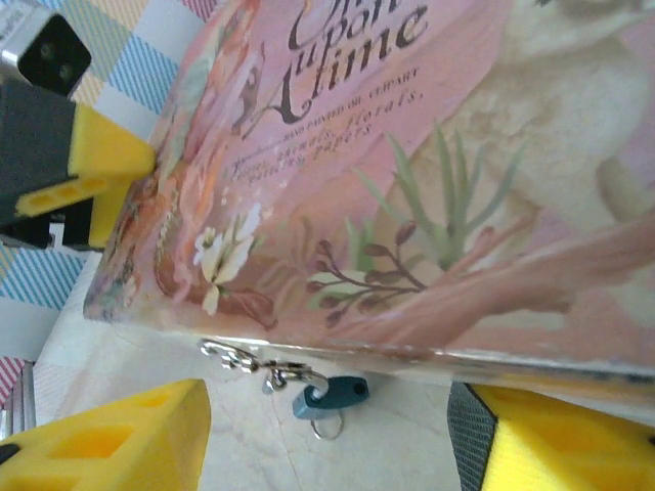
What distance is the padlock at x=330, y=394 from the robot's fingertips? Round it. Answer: 3in
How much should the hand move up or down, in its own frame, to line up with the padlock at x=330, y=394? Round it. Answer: down: 2in
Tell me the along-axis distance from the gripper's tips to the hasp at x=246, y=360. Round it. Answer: 1in
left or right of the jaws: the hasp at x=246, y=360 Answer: left
